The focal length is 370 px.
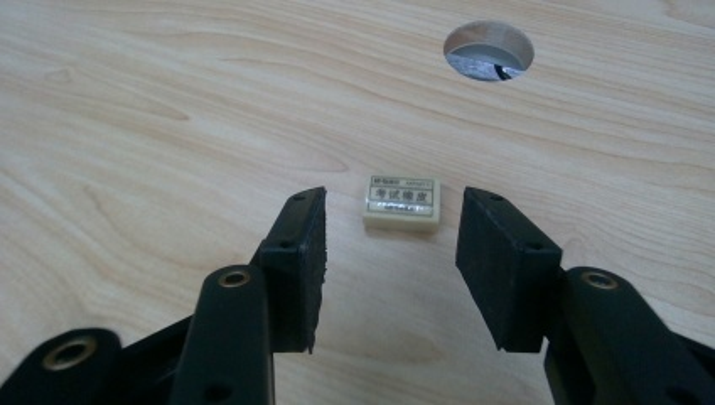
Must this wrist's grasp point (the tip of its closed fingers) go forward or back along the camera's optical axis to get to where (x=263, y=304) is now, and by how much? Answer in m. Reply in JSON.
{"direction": "back", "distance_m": 0.050}

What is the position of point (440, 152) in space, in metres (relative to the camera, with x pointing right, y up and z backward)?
(0.041, 0.024, -0.180)

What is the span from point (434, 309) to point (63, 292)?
163mm

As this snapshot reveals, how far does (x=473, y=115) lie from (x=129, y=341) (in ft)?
0.619

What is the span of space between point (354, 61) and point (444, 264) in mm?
129

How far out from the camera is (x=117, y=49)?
238mm

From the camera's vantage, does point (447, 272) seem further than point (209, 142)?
No

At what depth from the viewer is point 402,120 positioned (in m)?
0.191

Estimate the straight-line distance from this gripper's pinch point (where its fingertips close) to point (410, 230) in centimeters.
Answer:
5.0

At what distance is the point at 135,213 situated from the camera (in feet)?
0.587

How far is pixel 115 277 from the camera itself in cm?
16.4

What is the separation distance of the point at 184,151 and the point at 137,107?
50 mm

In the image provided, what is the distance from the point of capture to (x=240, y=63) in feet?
0.728

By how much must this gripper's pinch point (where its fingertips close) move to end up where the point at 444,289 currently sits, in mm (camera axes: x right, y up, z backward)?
(27, -29, -37)

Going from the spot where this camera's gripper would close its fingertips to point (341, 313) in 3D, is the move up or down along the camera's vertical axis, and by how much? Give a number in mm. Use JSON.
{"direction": "down", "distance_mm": 38}

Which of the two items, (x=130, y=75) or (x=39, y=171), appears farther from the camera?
(x=130, y=75)

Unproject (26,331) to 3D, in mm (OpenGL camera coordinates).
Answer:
(-141, -55, -156)

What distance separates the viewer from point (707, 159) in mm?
166

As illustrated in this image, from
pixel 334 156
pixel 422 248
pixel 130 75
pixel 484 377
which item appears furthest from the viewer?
pixel 130 75

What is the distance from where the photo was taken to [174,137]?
199mm

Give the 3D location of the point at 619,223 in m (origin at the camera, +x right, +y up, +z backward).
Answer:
(0.113, -0.009, -0.156)

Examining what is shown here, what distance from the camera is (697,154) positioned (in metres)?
0.168

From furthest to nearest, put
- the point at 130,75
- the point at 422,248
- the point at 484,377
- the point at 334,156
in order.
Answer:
the point at 130,75, the point at 334,156, the point at 422,248, the point at 484,377

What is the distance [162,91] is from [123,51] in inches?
2.09

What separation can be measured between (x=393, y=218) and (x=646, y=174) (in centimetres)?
11.9

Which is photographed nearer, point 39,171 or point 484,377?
point 484,377

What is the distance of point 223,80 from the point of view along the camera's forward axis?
0.711ft
